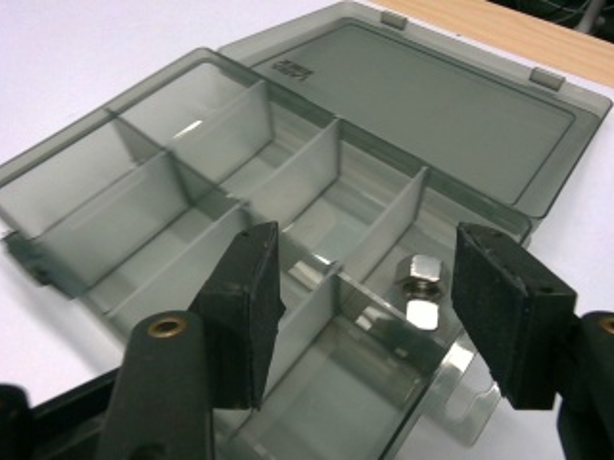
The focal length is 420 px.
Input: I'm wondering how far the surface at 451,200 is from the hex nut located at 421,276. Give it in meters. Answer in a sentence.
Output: The 3D distance between the hex nut located at 421,276 and the surface at 451,200 comes to 0.041m.
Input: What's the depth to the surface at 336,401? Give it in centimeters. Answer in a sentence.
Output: Relative to the camera, the surface at 336,401 sits at a depth of 16.2cm.
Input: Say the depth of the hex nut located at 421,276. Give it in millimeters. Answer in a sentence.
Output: The hex nut located at 421,276 sits 166mm from the camera.
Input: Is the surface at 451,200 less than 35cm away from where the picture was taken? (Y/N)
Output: Y
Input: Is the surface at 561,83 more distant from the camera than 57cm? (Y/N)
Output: N
